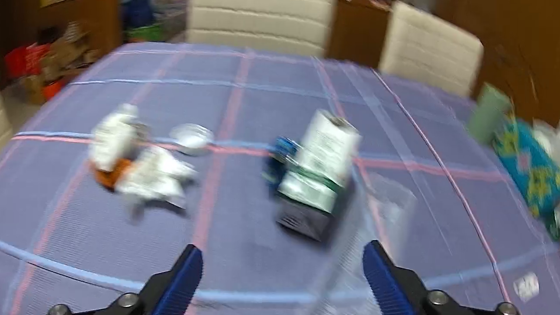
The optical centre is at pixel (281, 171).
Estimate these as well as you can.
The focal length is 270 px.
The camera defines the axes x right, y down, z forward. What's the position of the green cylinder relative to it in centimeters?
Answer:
(40.0, -13.8, 37.4)
